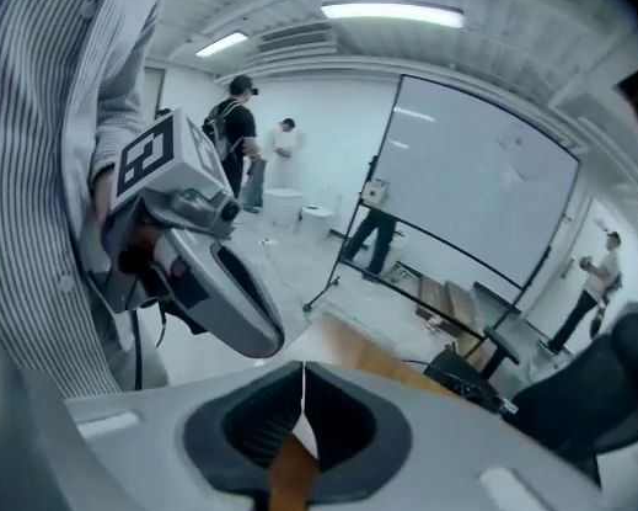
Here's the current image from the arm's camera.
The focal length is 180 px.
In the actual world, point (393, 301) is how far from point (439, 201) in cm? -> Taking depth into account, point (393, 301) and point (439, 201) are 117.5 centimetres apart.
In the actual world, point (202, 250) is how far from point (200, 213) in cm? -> Taking depth into account, point (202, 250) and point (200, 213) are 3.3 centimetres apart.
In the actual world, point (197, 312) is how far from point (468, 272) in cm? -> Taking depth into account, point (197, 312) and point (468, 272) are 290.9 centimetres apart.
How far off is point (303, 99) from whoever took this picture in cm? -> In this image, the depth of point (303, 99) is roughly 266.6 centimetres.
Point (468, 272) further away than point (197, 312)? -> Yes.
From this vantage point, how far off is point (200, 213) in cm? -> Measured from the camera, point (200, 213) is 12.5 centimetres away.
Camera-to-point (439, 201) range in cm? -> The camera sees point (439, 201) at a depth of 97.1 centimetres.
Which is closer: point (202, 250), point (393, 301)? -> Between point (202, 250) and point (393, 301), the lens is nearest to point (202, 250).
